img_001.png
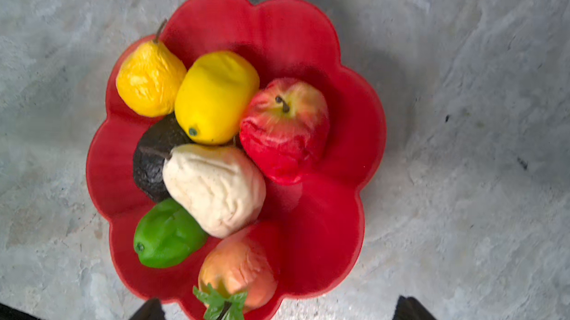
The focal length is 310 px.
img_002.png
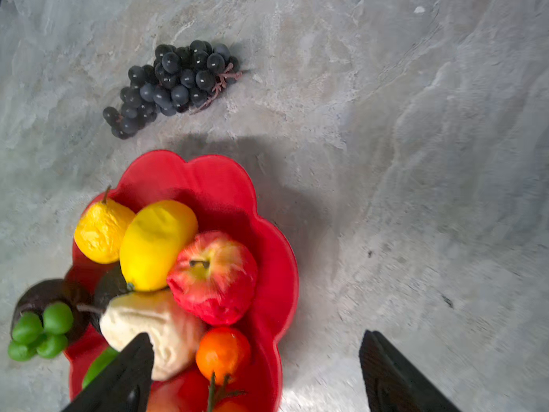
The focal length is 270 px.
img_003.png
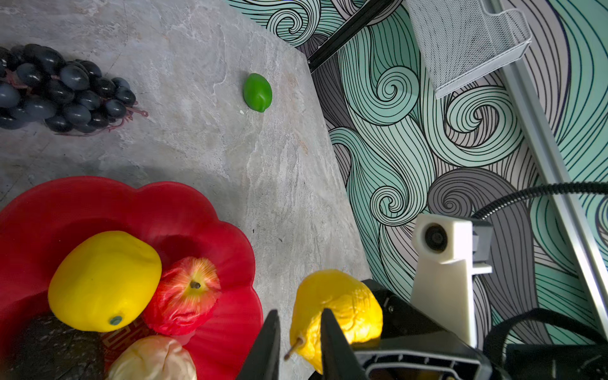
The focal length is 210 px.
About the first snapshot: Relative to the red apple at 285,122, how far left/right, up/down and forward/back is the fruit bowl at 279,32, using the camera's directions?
left by 0.004 m, up by 0.073 m, forward by 0.050 m
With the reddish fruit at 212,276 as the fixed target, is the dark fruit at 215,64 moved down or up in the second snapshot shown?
down
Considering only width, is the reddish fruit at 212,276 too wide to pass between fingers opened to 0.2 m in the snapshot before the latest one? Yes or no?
no
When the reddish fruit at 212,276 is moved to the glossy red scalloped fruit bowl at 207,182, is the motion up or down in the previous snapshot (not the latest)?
up
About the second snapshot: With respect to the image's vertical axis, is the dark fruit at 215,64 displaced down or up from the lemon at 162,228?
up
